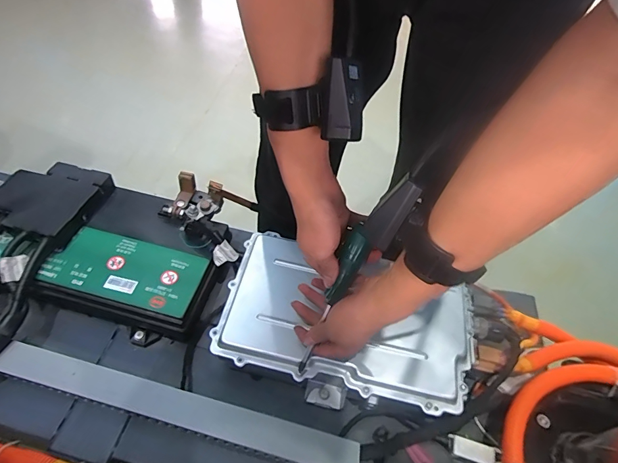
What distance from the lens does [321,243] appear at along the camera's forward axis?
15.15 inches

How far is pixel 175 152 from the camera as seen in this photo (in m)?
1.223

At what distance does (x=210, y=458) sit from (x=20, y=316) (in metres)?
0.304

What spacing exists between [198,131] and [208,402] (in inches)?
39.98

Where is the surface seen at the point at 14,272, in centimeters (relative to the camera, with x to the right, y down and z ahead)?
(-40.1, 5.6, 50.8)

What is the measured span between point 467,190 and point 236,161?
1077mm

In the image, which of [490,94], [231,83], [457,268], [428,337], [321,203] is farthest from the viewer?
[231,83]

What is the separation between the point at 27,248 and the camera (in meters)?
0.532

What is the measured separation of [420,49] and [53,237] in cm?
55.0

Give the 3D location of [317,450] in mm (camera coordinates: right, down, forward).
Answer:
(10, 256, 451)

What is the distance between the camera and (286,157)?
36.5 cm

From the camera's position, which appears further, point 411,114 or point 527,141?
point 411,114

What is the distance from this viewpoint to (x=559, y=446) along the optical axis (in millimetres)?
460

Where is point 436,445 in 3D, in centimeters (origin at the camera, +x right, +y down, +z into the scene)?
(15.2, 25.8, 47.1)

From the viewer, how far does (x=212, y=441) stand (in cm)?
46.7

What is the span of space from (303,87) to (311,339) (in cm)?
27.2

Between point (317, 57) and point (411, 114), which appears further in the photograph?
point (411, 114)

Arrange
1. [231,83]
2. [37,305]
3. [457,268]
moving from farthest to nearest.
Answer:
[231,83] → [37,305] → [457,268]

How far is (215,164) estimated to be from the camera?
1258mm

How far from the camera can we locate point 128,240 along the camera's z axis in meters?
0.569

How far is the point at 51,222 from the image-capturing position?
1.757 ft

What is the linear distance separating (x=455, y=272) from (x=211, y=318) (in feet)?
1.235

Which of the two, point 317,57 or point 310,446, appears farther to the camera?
point 310,446
